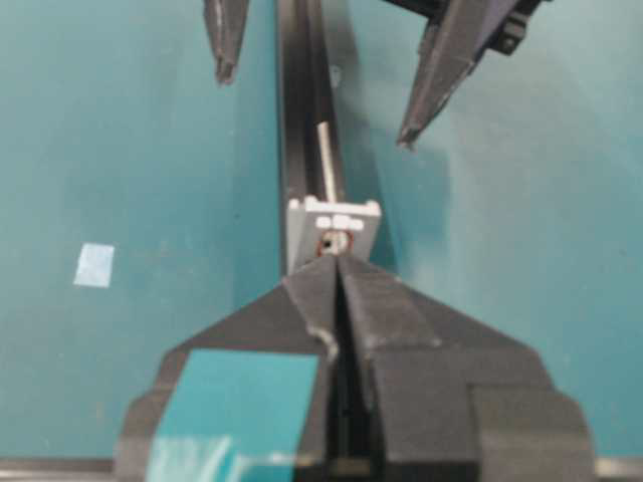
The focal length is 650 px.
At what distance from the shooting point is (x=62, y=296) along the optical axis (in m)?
0.20

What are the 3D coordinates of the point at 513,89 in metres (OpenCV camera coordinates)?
(0.103, -0.084, 0.343)

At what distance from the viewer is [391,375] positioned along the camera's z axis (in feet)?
0.26

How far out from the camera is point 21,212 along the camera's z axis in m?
0.22

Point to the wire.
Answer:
[327,162]

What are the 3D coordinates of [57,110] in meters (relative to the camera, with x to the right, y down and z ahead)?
(-0.104, -0.056, 0.260)

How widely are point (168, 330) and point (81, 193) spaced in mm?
67

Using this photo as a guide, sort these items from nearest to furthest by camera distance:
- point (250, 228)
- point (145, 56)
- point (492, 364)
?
1. point (492, 364)
2. point (250, 228)
3. point (145, 56)

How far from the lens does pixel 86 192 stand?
23.4 centimetres

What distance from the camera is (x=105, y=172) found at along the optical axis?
0.797 feet

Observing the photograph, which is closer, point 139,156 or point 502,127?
point 139,156

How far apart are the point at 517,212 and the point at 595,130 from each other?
0.09 metres

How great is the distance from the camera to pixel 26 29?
0.29 meters

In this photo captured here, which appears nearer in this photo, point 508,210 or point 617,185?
point 508,210

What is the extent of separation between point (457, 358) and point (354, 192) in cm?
18.5

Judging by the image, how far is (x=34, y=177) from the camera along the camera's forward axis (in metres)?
0.23

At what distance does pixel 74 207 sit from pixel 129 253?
0.093 feet

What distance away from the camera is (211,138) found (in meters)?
0.27
